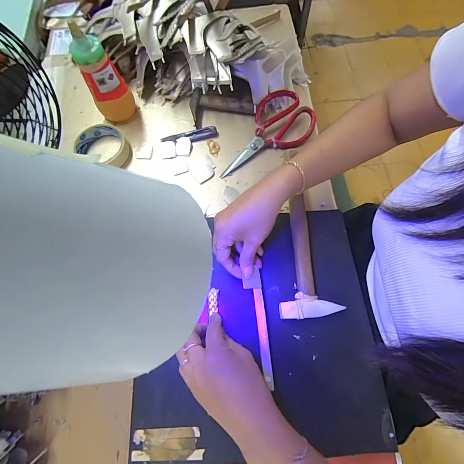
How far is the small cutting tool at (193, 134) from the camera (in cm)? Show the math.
Edge pixels: (160, 141), (216, 129)
True size across the line of sight ≈ 10.3 cm
Size in pixels = √((216 - 160)² + (141 - 129)²) = 57 px
Focal length ≈ 270 px
Depth = focal length × true size / size in pixels = 270 × 10.3 / 57 = 48.8 cm
